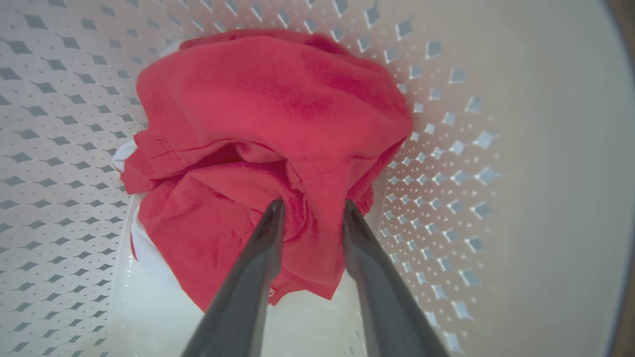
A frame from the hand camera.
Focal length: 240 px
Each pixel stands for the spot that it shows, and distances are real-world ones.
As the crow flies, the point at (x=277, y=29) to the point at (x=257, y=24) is 10 mm.
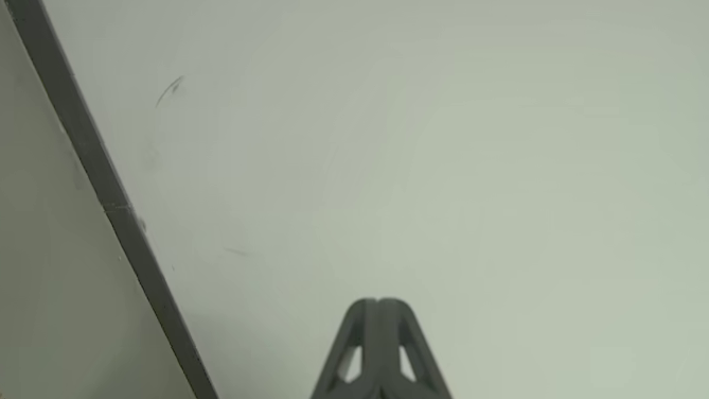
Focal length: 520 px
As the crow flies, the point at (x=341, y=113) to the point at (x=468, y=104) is 116 mm.
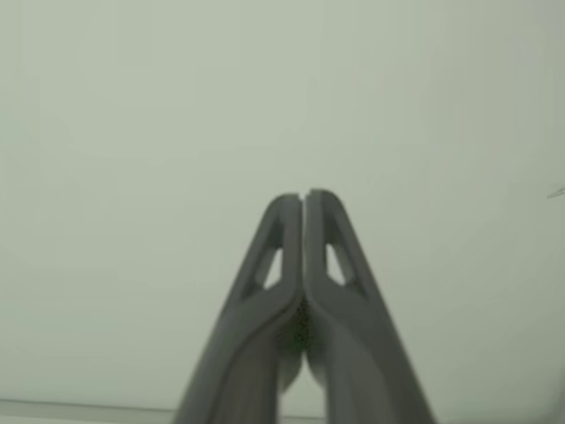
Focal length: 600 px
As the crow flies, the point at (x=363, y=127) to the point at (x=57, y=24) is 393 mm.
